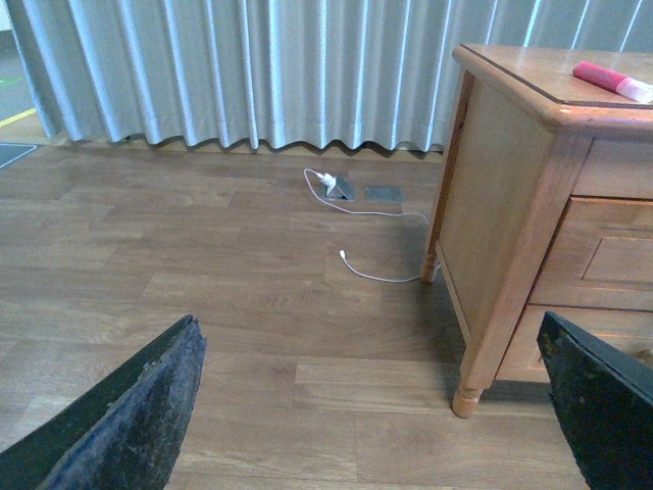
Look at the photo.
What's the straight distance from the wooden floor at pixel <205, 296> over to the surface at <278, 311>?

6.9 inches

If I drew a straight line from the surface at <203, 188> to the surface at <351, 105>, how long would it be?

25.9 inches

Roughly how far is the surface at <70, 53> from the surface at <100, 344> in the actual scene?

47.6 inches

